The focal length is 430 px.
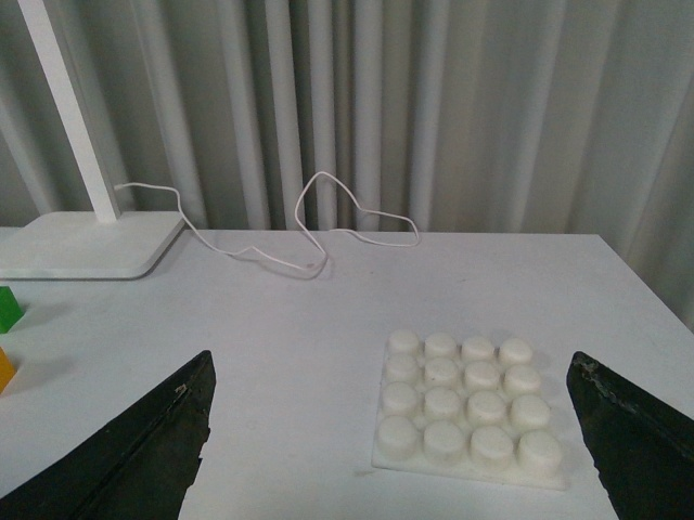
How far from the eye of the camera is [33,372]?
0.370 meters

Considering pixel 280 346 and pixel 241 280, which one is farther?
pixel 241 280

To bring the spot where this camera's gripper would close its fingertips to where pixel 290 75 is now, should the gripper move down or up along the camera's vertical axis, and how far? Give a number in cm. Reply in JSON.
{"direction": "up", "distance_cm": 25.3}

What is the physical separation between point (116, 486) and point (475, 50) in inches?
22.70

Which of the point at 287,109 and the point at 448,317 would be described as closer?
the point at 448,317

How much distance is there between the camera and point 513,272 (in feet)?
1.661

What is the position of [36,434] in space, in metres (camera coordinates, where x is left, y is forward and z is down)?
(0.230, 0.316, 0.125)

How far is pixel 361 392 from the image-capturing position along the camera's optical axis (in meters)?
0.351

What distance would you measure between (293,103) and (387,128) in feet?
0.416

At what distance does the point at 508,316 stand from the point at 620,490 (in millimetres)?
367

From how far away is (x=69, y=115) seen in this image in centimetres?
50.5

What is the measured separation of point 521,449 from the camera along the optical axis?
0.942ft

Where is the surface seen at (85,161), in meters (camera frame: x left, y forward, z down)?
(0.329, 0.537, -0.130)

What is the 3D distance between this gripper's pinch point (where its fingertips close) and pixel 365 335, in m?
0.316

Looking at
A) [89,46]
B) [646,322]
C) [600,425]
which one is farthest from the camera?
[89,46]

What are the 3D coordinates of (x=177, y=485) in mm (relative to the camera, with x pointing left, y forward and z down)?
(33, 83, 43)

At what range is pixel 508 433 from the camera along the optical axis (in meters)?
0.306

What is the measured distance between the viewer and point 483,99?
55.9 cm

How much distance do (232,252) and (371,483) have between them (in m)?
0.346

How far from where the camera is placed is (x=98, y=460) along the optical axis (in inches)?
2.57

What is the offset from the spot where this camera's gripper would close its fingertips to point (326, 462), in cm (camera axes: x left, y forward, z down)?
(2.2, 19.7, 11.4)

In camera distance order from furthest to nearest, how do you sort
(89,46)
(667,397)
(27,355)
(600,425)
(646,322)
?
(89,46)
(646,322)
(27,355)
(667,397)
(600,425)

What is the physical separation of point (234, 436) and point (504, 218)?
0.470 meters

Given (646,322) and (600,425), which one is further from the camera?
(646,322)

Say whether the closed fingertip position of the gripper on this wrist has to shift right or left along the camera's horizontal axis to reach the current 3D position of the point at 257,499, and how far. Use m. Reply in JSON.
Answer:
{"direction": "left", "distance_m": 0.065}

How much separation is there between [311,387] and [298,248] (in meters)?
0.236

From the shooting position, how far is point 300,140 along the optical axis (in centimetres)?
58.1
